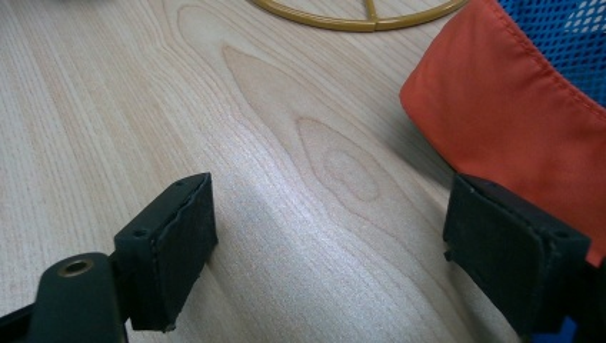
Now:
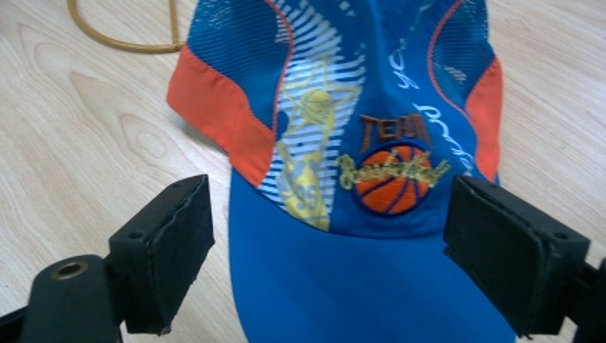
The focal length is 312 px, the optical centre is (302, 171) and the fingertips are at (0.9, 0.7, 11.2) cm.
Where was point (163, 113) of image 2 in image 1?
[367, 125]
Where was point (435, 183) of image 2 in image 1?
out of view
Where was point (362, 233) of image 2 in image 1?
out of view
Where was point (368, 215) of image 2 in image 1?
out of view
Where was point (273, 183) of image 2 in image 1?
out of view
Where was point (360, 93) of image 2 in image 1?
out of view
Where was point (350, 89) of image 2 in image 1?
out of view
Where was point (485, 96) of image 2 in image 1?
out of view
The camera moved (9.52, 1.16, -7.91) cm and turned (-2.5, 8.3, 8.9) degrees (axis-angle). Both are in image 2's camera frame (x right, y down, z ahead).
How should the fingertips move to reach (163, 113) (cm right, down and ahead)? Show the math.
Match in image 1: (367, 125)
Lens distortion: small
With the camera's turn undone = (367, 125) rotated by (2.5, -8.3, -8.9) degrees = (313, 106)
Shift in x = 313 - 163 = 150 px
Pixels from centre = 313 - 302 = 11 px
Depth = (focal length * move right - pixels from centre * move ahead) / shift = (312 * 9.52 - 11 * (-7.91)) / 150 = (2970.24 - (-87.01)) / 150 = 3057.25 / 150 = 20.4 cm
Right of the camera = (x - centre x) * depth / focal length = (163 - 302) * 20.4 / 312 = -9.1 cm
Down from the camera = (y - centre y) * depth / focal length = (113 - 171) * 20.4 / 312 = -3.8 cm
From the fingertips = (right, down, depth) - fingertips = (-9.1, -3.8, 20.4) - (0.9, 0.7, 11.2) = (-10.0, -4.5, 9.2) cm
Would closing now pinch that exact spot? no
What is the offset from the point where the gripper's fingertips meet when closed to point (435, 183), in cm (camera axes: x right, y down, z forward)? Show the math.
Match in image 1: out of view, so can't triangulate
Depth ≈ 12.4 cm
Right of the camera = (x - centre x) * depth / focal length = (435 - 302) * 12.4 / 312 = 5.3 cm
Down from the camera = (y - centre y) * depth / focal length = (183 - 171) * 12.4 / 312 = 0.5 cm
From the fingertips = (right, down, depth) - fingertips = (5.3, 0.5, 12.4) - (0.9, 0.7, 11.2) = (4.4, -0.2, 1.2) cm
Would closing now pinch that exact spot? maybe
